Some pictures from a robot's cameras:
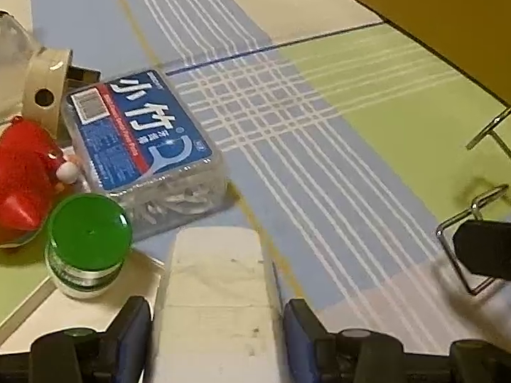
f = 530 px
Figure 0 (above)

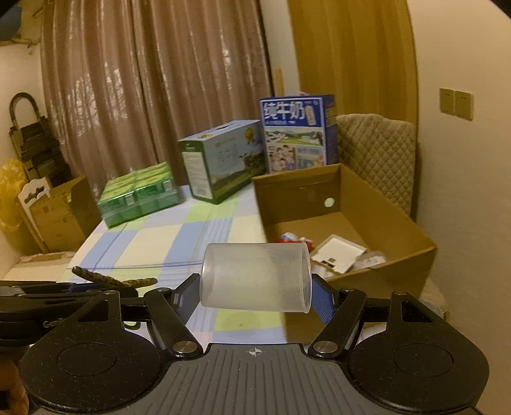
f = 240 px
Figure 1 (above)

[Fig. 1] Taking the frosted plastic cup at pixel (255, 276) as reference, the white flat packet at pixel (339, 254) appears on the right side in the photo.
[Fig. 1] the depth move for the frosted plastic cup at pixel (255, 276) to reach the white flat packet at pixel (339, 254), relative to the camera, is farther
